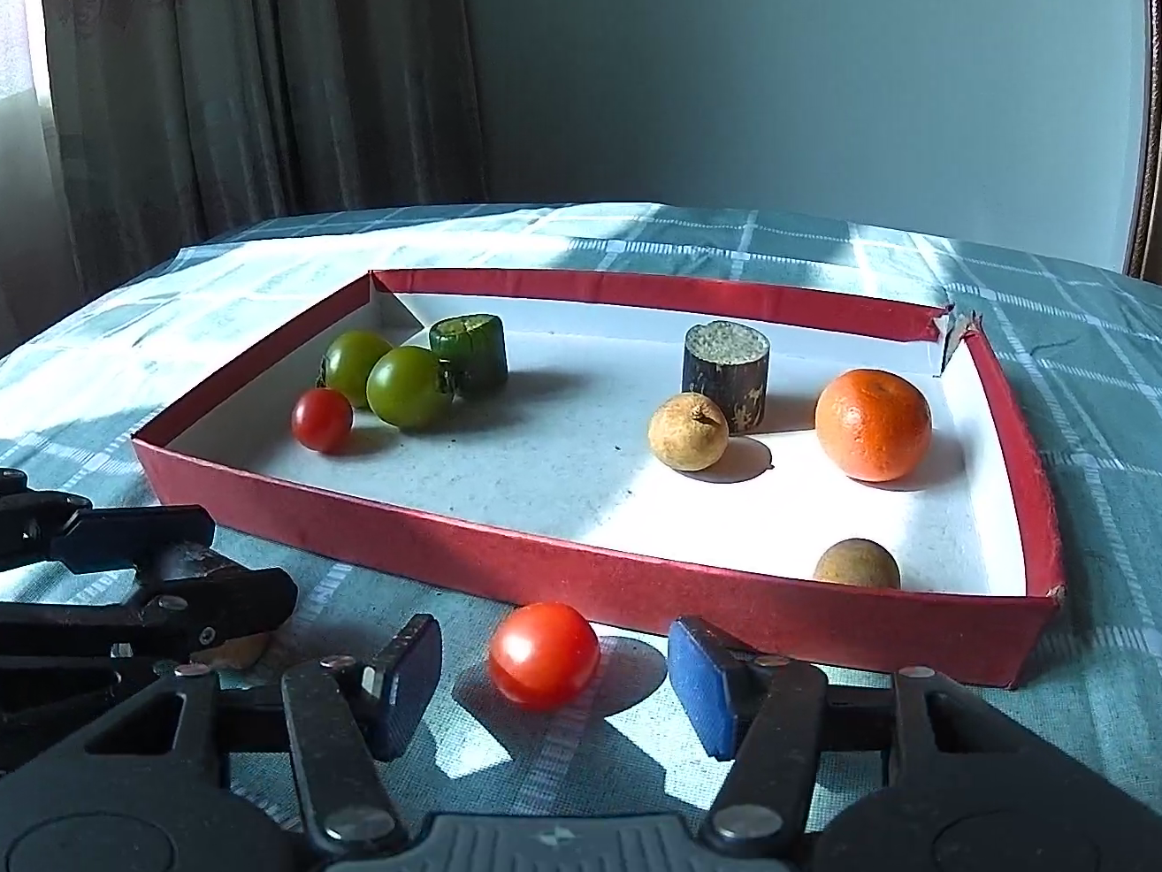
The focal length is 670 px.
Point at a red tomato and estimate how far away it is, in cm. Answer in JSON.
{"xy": [545, 652], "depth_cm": 15.3}
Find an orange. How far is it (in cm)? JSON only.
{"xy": [873, 424], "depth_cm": 20.7}
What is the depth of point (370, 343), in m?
0.282
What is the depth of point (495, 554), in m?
0.173
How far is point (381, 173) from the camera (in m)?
1.149
